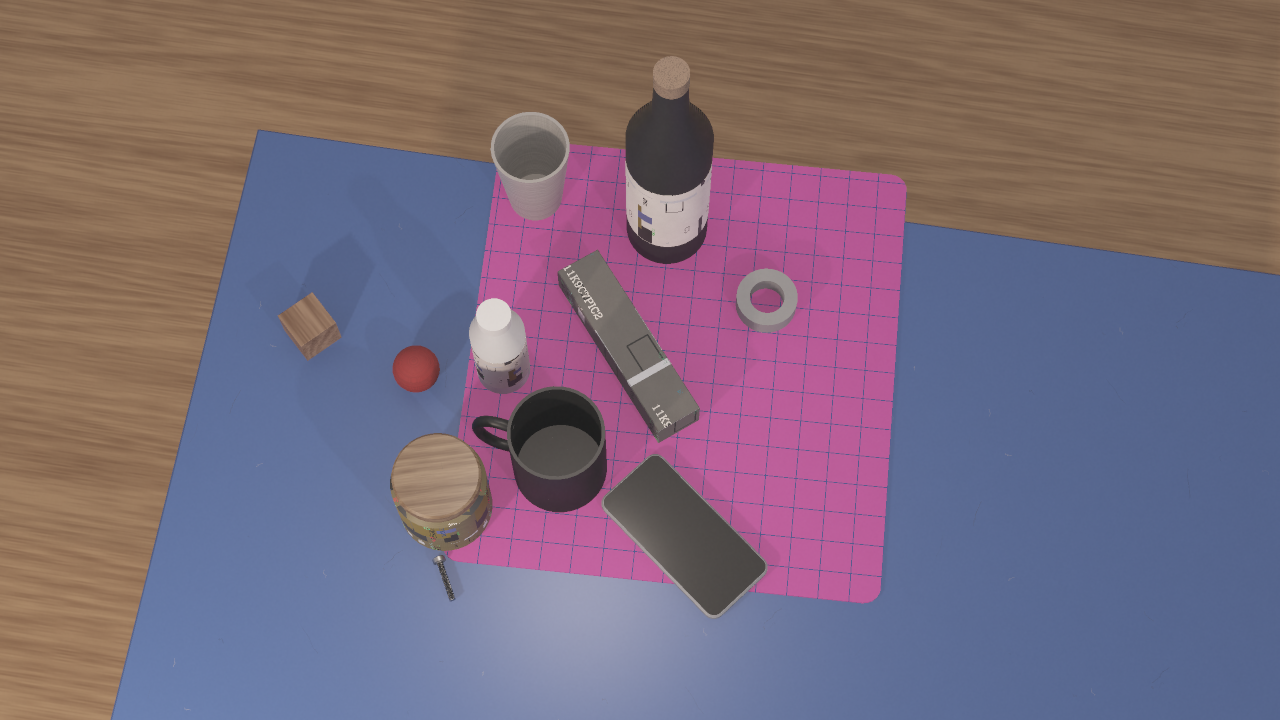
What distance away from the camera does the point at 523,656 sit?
1.740 meters

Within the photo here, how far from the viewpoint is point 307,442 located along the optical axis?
180.8 cm

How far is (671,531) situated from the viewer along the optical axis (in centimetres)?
176.8

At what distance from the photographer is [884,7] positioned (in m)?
2.728

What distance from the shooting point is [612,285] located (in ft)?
5.974

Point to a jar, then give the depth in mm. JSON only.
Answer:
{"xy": [441, 491], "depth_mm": 1686}

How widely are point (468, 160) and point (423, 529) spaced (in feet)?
1.287

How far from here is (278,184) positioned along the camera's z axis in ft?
6.226

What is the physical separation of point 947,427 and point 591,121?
3.271 ft

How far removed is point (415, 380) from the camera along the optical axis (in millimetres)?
1791

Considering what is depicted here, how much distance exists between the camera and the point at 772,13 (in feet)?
8.940

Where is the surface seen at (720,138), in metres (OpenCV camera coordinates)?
(0.107, -0.296, 2.659)

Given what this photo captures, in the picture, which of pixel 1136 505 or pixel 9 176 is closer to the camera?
pixel 1136 505

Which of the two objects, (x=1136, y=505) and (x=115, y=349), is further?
(x=115, y=349)

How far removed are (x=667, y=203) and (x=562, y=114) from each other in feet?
3.144

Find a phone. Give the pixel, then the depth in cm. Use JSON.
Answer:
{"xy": [684, 536], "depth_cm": 176.6}

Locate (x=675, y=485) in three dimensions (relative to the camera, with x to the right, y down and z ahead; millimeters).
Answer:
(32, 112, 1783)

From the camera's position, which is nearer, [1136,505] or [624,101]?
[1136,505]

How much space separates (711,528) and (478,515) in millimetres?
209
